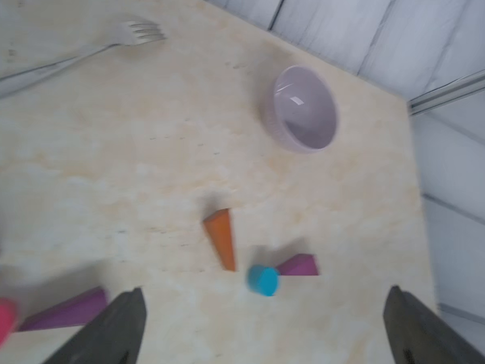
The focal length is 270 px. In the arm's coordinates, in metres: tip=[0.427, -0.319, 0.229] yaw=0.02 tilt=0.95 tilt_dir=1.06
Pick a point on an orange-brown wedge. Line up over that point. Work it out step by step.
Orange-brown wedge: at (219, 220)
Spot straight below the gripper: (130, 259)
Gap right in the picture ≈ 0.084 m
Gap up in the picture ≈ 0.036 m
Picture right, in the arm's axes = (cos(yaw), sin(yaw)) = (cos(0.02), sin(0.02)) = (1.000, 0.020)
Picture up, in the arm's axes = (-sin(yaw), cos(yaw)) = (-0.020, 1.000)
Move = gap right × picture right + gap up × picture up = 0.084 × (1.000, 0.020) + 0.036 × (-0.020, 1.000) = (0.083, 0.038) m
New position = tip + move = (0.427, -0.319) + (0.083, 0.038) = (0.510, -0.281) m
Distance to move = √(0.083² + 0.038²) = 0.091 m
Already lined up (within 0.02 m)? 0.091 ≥ 0.02, so no
